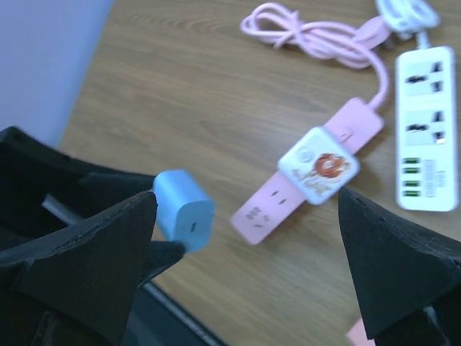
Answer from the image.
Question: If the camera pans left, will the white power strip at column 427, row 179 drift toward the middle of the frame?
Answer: No.

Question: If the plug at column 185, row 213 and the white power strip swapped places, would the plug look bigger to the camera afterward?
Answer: No.

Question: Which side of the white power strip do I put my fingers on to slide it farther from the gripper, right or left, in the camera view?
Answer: Left.

